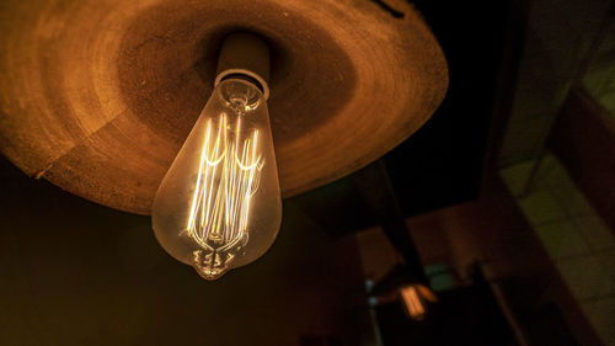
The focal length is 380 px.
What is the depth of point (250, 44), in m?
0.20
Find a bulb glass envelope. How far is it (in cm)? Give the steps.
Position in the image: (222, 185)
Edges: (202, 276), (244, 81)
Size in the image = √((244 − 202)² + (276 − 81)²) = 199 px
Real size ≈ 9.6 cm
Distance from the camera = focal length × real size ÷ size in the image = 380 × 9.6 ÷ 199 = 18.3 cm
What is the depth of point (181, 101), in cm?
21.4
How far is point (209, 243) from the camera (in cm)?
17.9
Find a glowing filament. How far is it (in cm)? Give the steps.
Position in the image: (224, 190)
Edges: (213, 265), (238, 117)
Size in the image = √((238 − 213)² + (265 − 117)²) = 150 px
Real size ≈ 7.4 cm
Distance from the camera = focal length × real size ÷ size in the image = 380 × 7.4 ÷ 150 = 18.7 cm
